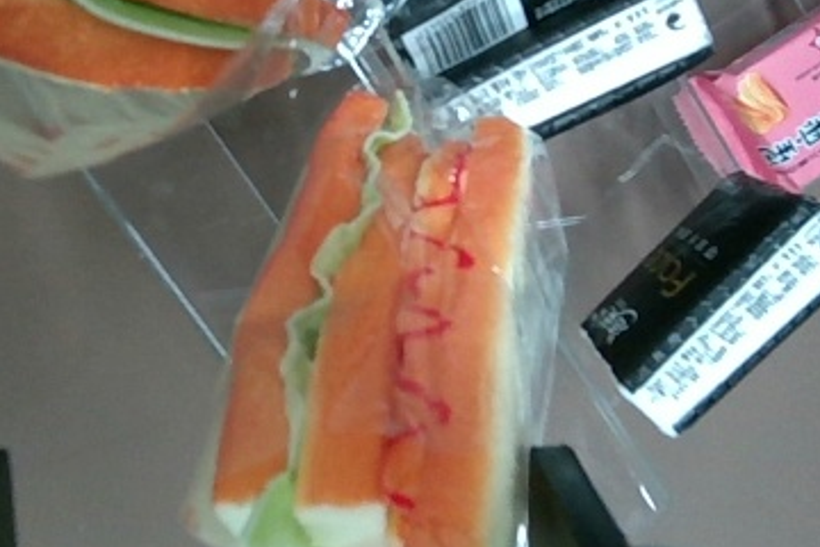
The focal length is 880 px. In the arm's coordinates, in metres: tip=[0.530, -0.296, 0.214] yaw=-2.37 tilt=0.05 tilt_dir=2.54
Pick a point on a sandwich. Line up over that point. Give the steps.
Sandwich: pixel (372, 438)
Where the gripper would land: (278, 455)
Offset right in the image ≈ 0.015 m
Offset up in the image ≈ 0.015 m
Image right, in the arm's axes = (cos(yaw), sin(yaw)) = (cos(-2.37), sin(-2.37)) = (-0.717, -0.697)
Image up, in the arm's axes = (-sin(yaw), cos(yaw)) = (0.697, -0.717)
Move = offset right × image right + offset up × image up = 0.015 × (-0.717, -0.697) + 0.015 × (0.697, -0.717) = (0.000, -0.021) m
New position = tip + move = (0.530, -0.296) + (0.000, -0.021) = (0.530, -0.317) m
Length of the move = √(0.000² + (-0.021)²) = 0.021 m
Already lined up (within 0.02 m)? 0.021 ≥ 0.02, so no
